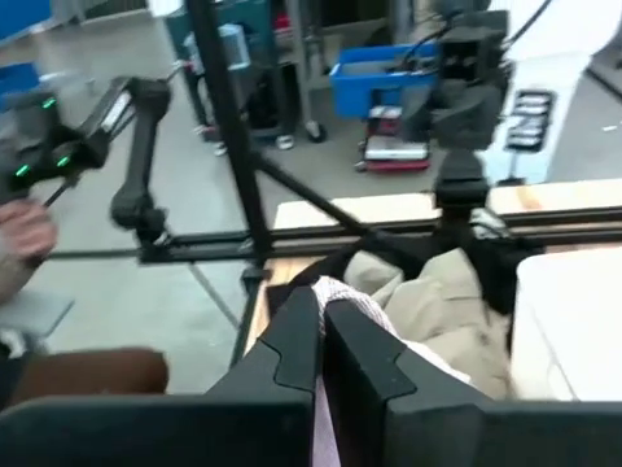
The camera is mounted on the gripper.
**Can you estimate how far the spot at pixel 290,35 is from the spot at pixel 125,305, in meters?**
1.925

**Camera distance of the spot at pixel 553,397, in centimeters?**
41.2

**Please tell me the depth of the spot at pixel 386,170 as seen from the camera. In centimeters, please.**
239.1

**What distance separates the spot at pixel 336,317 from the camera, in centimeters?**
8.9

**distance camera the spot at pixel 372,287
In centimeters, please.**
63.8

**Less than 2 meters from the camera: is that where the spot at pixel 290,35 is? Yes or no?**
No

